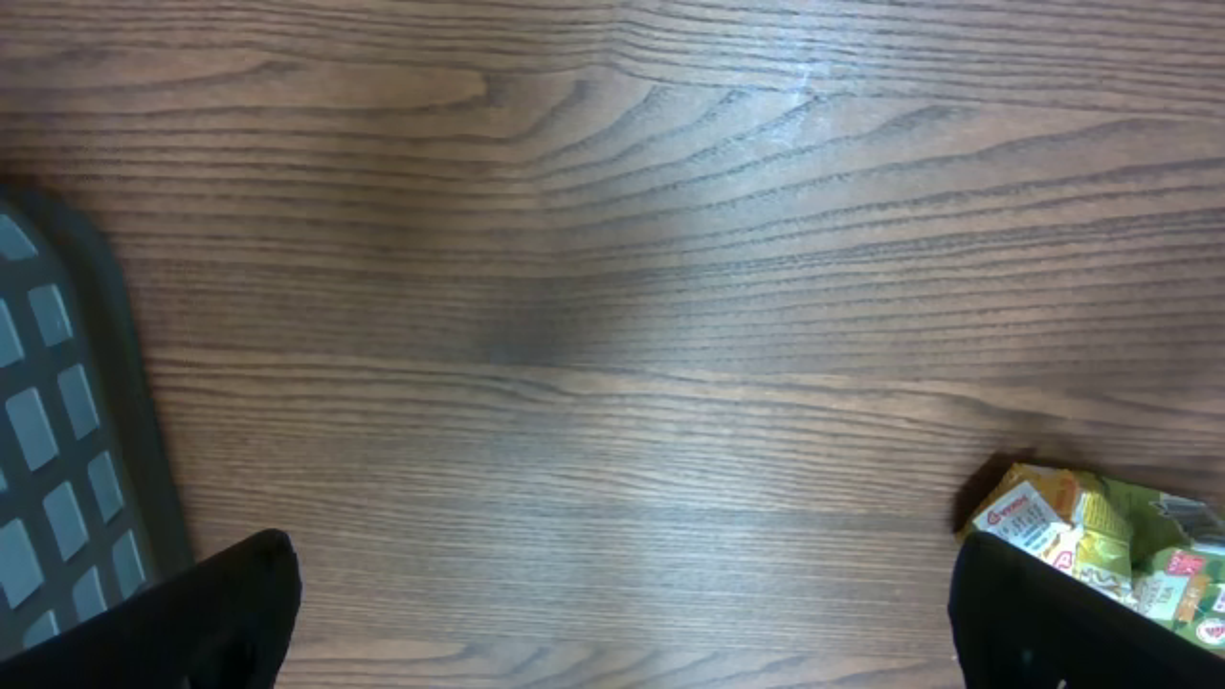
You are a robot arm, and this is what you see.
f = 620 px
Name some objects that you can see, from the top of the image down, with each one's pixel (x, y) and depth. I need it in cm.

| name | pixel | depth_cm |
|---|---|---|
| dark gray plastic basket | [90, 515] | 24.3 |
| green snack package | [1160, 555] | 26.8 |

